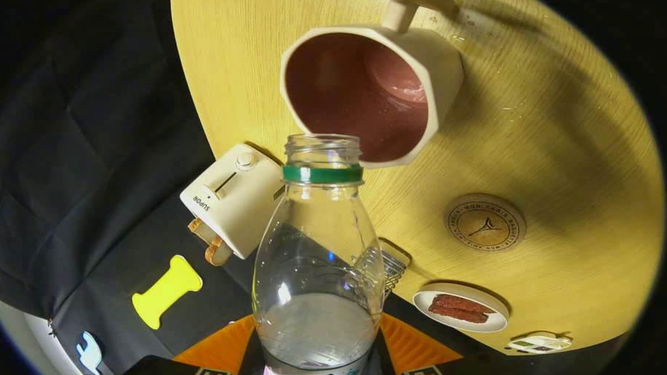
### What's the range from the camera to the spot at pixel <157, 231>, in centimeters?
~70.4 centimeters.

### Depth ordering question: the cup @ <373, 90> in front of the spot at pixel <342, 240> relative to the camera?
No.

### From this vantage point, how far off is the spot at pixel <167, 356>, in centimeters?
~40.1 centimeters.

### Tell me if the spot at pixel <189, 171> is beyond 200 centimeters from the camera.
No.

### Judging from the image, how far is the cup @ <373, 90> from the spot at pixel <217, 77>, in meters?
~0.286 meters.

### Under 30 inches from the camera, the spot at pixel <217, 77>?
Yes.

